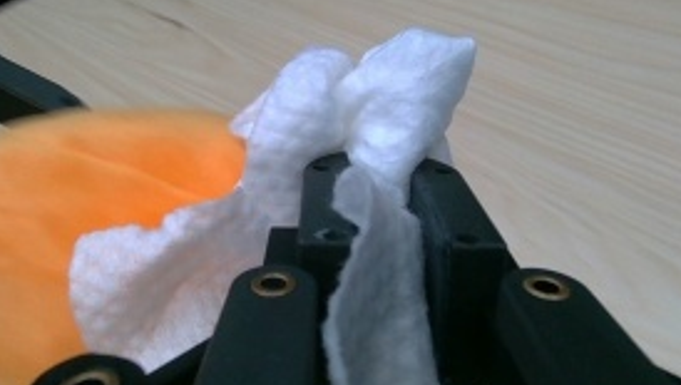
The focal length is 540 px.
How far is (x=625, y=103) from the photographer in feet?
0.847

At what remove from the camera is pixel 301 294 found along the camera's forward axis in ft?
0.223

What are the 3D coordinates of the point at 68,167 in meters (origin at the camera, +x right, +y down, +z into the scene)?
(-0.058, -0.005, 0.112)

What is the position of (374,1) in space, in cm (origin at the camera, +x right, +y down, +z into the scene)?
(2.3, -13.2, 36.5)

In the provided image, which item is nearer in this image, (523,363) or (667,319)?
(523,363)

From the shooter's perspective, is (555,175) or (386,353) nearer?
(386,353)

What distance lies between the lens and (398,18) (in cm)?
34.4

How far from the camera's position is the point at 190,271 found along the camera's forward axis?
0.098 meters

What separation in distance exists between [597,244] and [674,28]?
16.1 cm

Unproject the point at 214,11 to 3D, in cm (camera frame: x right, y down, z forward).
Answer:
(-9.4, -13.6, 39.3)

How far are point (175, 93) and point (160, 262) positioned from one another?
251 millimetres

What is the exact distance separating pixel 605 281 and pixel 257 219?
0.482 feet

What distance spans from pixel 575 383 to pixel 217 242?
0.211 feet

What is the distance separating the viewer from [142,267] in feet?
0.304

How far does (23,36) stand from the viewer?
41.8 cm

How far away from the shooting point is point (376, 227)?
0.269 ft

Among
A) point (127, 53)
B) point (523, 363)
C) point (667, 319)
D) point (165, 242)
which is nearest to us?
point (523, 363)

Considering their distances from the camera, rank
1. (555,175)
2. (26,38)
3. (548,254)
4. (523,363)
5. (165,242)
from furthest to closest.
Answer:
(26,38) > (555,175) > (548,254) > (165,242) > (523,363)

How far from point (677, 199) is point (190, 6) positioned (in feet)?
1.129

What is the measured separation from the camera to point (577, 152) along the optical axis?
24.1 cm

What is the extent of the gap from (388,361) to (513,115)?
212mm

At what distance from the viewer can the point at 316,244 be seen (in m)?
0.075

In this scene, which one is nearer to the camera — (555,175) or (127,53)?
(555,175)
